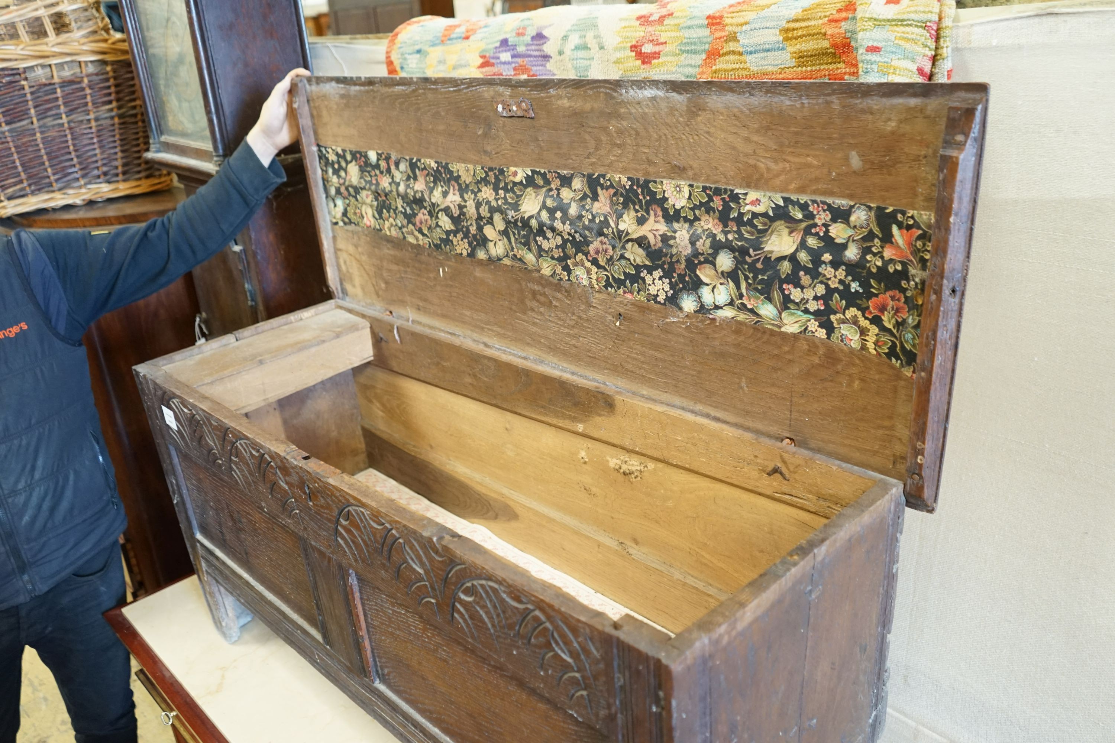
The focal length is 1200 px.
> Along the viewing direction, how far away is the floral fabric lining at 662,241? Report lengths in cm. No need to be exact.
about 184 cm
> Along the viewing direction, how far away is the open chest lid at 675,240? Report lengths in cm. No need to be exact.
about 182 cm
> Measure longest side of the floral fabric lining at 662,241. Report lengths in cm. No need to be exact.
about 92 cm
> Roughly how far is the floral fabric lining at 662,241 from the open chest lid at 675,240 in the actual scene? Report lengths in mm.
about 25 mm
